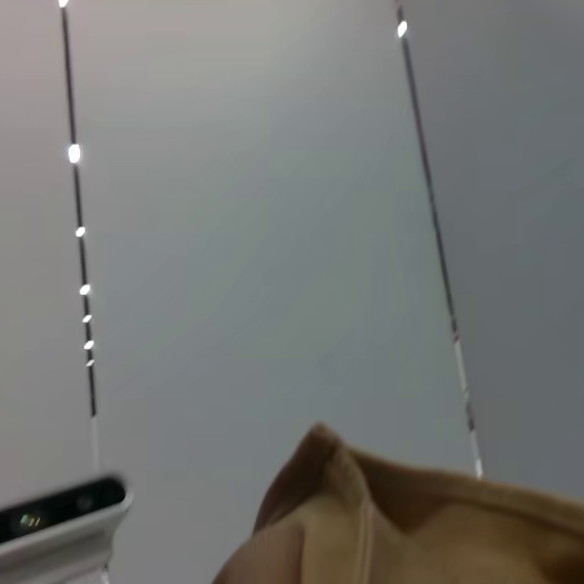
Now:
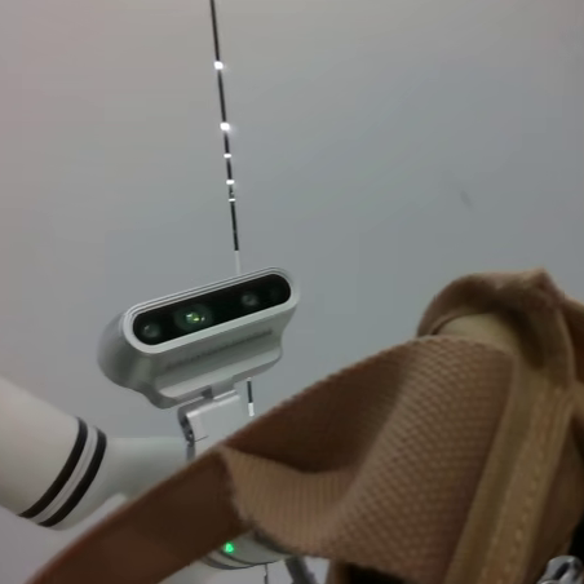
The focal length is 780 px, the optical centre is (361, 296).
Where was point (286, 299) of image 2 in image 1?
[121, 499]
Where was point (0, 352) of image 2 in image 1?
out of view
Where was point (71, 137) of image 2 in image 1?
out of view
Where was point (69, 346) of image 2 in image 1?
out of view
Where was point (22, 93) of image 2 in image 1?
out of view
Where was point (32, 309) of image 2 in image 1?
out of view
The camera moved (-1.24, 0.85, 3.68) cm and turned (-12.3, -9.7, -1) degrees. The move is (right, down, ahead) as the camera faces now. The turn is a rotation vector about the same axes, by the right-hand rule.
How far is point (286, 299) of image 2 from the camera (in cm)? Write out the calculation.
Match in image 1: (121, 499)
Lens distortion: small
Corrected for the turn = (121, 499) rotated by (12.3, 9.7, 1) degrees = (263, 320)
Parallax in x = 263 - 286 = -23 px
Pixels from centre = 263 - 361 = -98 px
Depth = (focal length * move right - pixels from centre * move ahead) / parallax = (780 * (-1.24) - (-98) * 3.68) / (-23) = (-967.2 - (-360.64)) / (-23) = -606.56 / (-23) = 26.4 cm
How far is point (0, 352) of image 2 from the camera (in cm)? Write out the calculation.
Match in image 1: out of view, so can't triangulate
Estimated depth ~ 75.6 cm
